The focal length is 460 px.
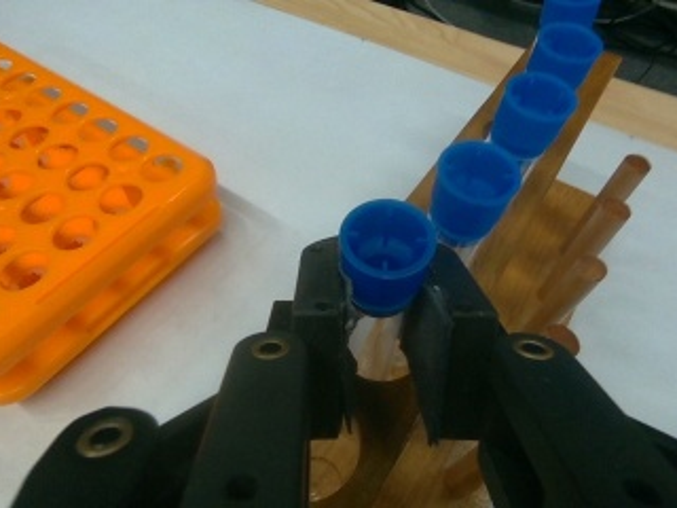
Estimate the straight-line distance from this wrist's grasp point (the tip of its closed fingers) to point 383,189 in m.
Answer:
0.15

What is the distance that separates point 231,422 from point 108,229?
0.15 m

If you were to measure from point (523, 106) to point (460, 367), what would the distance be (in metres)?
0.07

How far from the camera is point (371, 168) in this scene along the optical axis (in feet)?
0.89

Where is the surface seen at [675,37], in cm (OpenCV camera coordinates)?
(112.5, -72.4, 154.4)

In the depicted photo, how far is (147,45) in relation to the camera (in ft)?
1.15

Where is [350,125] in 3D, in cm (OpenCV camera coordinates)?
(0.7, -8.2, 29.3)

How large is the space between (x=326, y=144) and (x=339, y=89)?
2.27 inches

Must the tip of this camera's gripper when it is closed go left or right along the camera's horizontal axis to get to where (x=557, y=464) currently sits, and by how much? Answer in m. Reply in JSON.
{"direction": "right", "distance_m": 0.018}

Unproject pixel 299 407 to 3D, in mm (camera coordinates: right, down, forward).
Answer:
(-5, 19, 58)

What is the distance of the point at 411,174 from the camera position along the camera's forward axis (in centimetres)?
26.7

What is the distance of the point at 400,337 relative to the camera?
0.310 ft

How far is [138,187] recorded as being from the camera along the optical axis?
7.53 inches

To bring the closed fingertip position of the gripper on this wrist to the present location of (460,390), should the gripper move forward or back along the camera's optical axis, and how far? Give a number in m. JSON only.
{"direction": "back", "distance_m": 0.035}

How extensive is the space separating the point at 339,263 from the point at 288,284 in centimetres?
13.8

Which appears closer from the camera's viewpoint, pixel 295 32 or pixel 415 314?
pixel 415 314

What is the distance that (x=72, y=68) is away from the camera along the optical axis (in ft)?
1.08

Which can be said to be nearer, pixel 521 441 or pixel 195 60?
pixel 521 441

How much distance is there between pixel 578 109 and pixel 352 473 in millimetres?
148

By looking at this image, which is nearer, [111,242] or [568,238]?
[111,242]

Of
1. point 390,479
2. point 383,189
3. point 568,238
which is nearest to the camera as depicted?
point 390,479

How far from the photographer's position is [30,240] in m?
0.17

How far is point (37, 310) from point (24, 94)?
5.35 inches

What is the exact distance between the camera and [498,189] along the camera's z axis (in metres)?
0.08

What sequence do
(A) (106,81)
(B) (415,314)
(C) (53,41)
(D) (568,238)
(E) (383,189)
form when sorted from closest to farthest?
(B) (415,314) < (D) (568,238) < (E) (383,189) < (A) (106,81) < (C) (53,41)

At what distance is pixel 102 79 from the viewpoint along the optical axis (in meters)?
0.32

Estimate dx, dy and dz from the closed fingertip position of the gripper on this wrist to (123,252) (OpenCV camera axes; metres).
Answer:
(-0.090, -0.007, 0.065)
